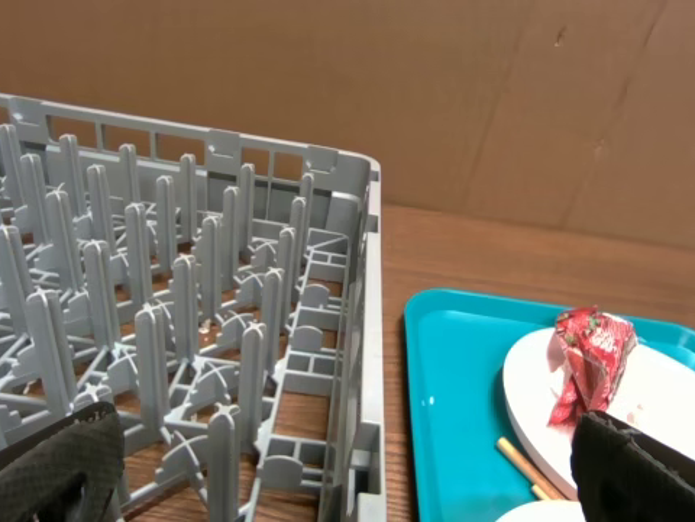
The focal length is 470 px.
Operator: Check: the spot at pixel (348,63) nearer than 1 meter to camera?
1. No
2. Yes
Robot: 2
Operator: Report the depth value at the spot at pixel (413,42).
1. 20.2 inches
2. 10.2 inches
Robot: 1
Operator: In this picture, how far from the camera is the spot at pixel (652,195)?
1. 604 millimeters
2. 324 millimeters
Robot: 1
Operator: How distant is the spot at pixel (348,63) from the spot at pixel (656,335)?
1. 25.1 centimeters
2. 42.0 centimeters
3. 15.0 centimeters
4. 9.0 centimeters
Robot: 2
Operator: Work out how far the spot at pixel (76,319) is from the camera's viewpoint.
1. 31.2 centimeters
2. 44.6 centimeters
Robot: 1
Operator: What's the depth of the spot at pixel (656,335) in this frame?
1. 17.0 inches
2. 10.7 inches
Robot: 1
